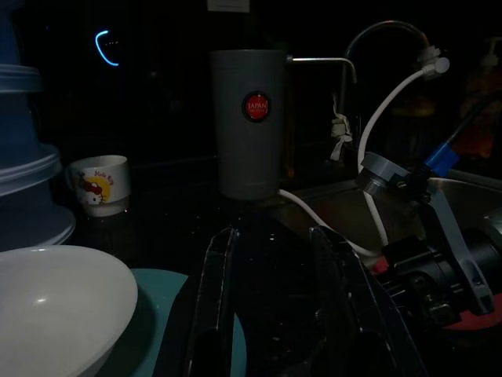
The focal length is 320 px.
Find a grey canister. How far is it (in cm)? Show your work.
Position in the image: (248, 76)
Edges: (216, 124), (282, 124)
Size in the image = 282 − 216 = 66 px
Actual size ≈ 11.2 cm
Distance from the camera = focal length × actual size ÷ size in the image = 320 × 11.2 ÷ 66 = 54.3 cm
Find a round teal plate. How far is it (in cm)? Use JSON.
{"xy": [133, 357], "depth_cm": 24.0}
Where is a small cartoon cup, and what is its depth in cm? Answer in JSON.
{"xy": [98, 180], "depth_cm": 47.7}
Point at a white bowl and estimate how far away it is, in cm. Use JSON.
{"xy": [68, 298], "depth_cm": 27.6}
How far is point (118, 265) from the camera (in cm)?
27.8
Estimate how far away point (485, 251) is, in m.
0.223
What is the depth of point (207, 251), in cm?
9.4
